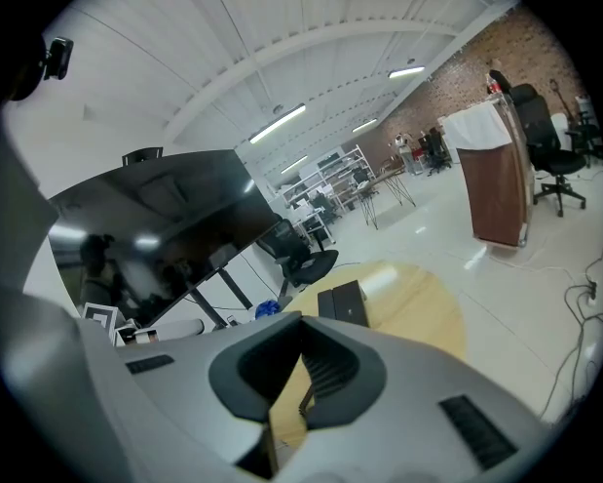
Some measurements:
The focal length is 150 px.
Question: Find the depth of point (329, 129). Give it in metres.
Answer: It's roughly 3.57 meters from the lens.

Question: Guess how far point (362, 239) is from the lens. Give it in metres.
Answer: I'd estimate 2.25 meters.

Question: Point (383, 151) closer than 2.5 meters to the lens? Answer yes or no.
Answer: No

Question: Please report the distance between the lens and point (417, 157). Give it in metres.
Answer: Roughly 3.26 meters from the viewpoint.

Question: Which is the more distant of point (383, 300) and point (282, 235)?
Answer: Point (282, 235) is farther.

